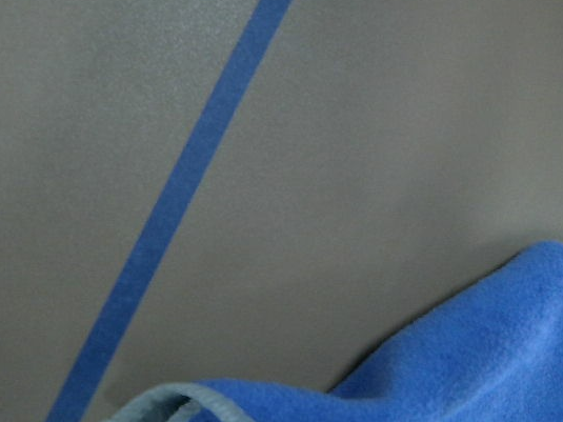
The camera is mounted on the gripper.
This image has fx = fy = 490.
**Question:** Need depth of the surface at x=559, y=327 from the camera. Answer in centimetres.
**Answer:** 20.2

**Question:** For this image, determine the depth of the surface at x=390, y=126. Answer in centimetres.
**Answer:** 19.3

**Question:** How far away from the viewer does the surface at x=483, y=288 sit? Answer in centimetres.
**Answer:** 18.9

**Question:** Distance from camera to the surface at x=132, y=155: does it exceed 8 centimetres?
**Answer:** Yes

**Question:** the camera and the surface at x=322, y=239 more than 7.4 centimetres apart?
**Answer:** Yes

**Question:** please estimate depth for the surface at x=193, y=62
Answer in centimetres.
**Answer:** 16.5

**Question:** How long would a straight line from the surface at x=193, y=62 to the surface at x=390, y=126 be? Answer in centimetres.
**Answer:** 8.0

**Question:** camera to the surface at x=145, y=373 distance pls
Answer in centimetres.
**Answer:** 16.3

